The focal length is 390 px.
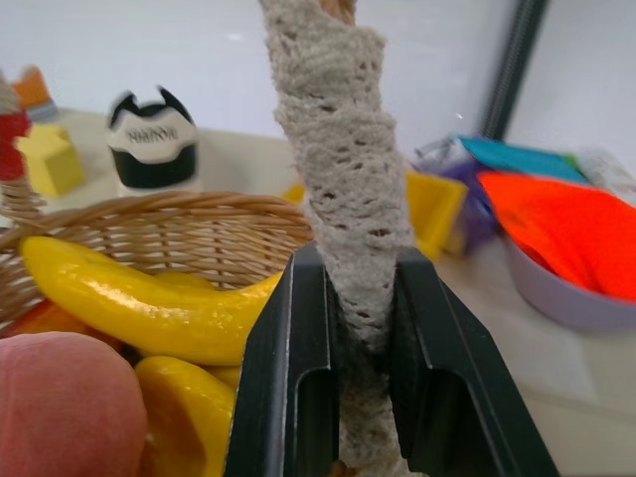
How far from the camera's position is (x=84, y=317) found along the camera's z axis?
19.5cm

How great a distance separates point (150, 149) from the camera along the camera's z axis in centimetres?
37.5

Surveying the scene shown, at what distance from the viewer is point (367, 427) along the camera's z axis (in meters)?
0.077

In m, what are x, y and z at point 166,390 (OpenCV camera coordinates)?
(-0.062, 0.065, 0.167)

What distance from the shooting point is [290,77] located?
2.53 inches

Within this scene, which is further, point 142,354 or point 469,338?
point 142,354

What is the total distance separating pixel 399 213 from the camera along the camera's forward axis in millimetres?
66

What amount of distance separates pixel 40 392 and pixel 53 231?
136mm

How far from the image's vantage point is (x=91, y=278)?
0.644 ft

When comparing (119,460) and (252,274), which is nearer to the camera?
(119,460)

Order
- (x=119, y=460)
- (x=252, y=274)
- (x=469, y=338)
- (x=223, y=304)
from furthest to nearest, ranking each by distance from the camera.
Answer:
(x=252, y=274) → (x=223, y=304) → (x=119, y=460) → (x=469, y=338)

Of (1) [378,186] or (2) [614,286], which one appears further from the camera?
(2) [614,286]

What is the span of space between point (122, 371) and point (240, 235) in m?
0.125

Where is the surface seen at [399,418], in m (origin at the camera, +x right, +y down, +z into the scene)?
(0.015, 0.031, 0.066)

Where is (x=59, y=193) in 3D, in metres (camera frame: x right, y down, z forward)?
(-0.293, -0.052, 0.452)

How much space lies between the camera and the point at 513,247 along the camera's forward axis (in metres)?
0.330

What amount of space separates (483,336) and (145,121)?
379 millimetres

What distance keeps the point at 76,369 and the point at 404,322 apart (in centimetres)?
12.0

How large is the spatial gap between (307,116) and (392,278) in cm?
3.1

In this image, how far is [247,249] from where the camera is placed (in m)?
0.254

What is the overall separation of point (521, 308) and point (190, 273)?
281 millimetres

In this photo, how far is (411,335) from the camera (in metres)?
0.061

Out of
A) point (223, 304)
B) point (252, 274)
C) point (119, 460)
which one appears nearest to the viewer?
point (119, 460)
